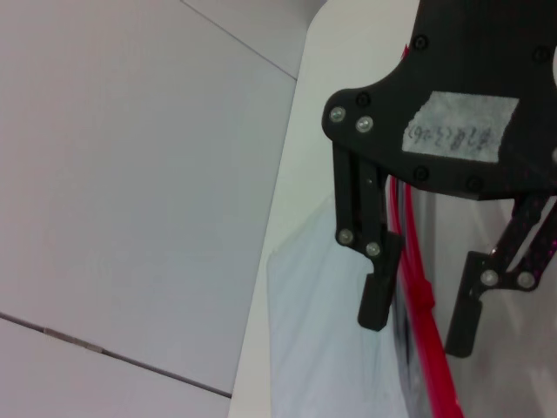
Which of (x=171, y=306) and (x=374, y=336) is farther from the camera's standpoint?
(x=171, y=306)

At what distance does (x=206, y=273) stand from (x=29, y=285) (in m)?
0.147

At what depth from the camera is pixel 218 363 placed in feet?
1.462

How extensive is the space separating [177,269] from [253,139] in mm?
177

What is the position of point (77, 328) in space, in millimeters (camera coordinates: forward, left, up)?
(381, 140, -84)

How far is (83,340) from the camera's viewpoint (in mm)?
382

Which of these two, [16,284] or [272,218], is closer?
[16,284]

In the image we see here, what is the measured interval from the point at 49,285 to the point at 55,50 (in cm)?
19.5

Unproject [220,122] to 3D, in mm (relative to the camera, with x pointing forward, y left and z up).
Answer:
(533, 52, 90)

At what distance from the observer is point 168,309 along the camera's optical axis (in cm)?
43.2

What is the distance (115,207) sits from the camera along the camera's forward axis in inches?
16.85

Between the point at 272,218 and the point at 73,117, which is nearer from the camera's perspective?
the point at 73,117

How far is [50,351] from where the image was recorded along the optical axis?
36.6 cm

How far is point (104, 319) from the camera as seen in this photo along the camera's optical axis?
396 mm

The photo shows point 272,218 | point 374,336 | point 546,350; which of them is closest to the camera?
point 546,350

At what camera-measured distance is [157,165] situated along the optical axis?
467 mm

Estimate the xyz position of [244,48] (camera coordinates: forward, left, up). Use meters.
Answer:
(0.589, 0.032, 0.181)

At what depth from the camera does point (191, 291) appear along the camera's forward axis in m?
0.450

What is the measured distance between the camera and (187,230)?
467mm

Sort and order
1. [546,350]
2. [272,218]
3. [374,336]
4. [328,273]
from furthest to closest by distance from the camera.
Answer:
1. [272,218]
2. [328,273]
3. [374,336]
4. [546,350]

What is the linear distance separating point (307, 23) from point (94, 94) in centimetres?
33.1

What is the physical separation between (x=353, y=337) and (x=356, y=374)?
2.6cm

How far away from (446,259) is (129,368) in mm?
244
